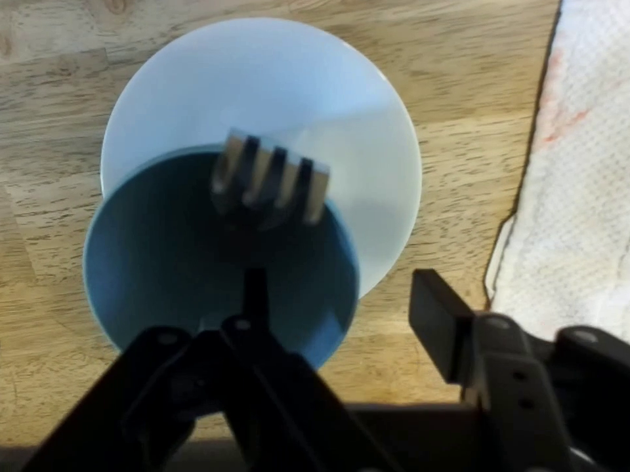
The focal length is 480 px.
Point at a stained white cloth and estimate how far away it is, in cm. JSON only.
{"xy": [579, 273], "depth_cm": 27.6}
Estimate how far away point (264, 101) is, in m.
0.25
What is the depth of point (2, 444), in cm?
36.9
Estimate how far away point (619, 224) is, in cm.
26.3
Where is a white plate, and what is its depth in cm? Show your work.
Location: (260, 76)
Endpoints: (130, 80), (419, 193)
Size in pixels = √((419 − 130)² + (193 − 80)²) = 310 px
True size ≈ 16.5 cm
Distance = focal length × true size ÷ size in pixels = 480 × 16.5 ÷ 310 = 25.5 cm
